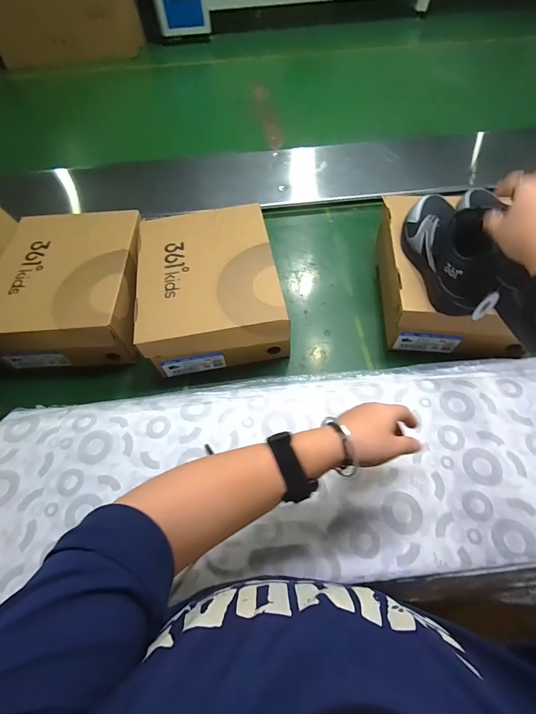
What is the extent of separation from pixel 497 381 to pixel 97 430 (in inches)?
23.51

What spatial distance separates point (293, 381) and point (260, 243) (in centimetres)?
25.4

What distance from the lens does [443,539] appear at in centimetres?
40.0

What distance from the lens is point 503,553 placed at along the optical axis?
1.280ft

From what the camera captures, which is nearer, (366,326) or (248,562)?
(248,562)

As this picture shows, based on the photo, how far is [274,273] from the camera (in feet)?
1.863

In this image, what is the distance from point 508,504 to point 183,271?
1.876ft

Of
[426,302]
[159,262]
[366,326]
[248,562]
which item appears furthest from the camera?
[366,326]

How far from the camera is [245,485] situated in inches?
11.69

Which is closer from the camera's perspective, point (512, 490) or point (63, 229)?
point (512, 490)

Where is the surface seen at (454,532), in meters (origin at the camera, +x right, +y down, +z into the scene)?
(0.223, 0.210, 0.403)

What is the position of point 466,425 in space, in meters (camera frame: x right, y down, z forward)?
(0.279, 0.096, 0.472)

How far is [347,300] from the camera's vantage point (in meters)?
0.688

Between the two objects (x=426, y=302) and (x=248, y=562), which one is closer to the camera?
(x=248, y=562)

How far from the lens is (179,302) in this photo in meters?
0.541

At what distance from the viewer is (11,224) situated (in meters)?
0.654

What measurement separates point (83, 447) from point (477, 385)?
1.919ft

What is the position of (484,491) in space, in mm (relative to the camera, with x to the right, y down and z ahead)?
(273, 170, 425)

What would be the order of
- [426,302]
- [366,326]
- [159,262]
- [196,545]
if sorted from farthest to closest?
1. [366,326]
2. [159,262]
3. [426,302]
4. [196,545]

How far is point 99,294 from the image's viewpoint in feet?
1.802

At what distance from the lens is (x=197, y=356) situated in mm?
560

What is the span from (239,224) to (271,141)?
1.628 m

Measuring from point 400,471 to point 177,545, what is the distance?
0.998 ft
